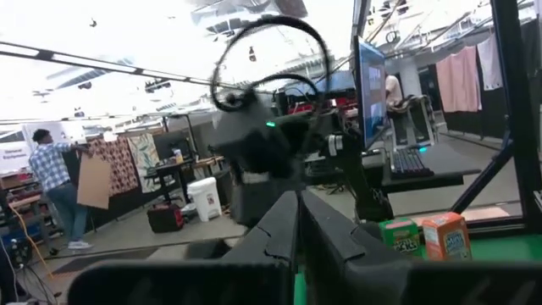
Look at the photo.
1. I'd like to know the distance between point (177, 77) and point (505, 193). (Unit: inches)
about 198.5 in
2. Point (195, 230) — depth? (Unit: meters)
about 3.903 m
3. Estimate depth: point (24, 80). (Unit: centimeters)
about 429.8 cm
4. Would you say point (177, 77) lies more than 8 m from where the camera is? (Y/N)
N
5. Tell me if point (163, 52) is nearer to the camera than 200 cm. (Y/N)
N
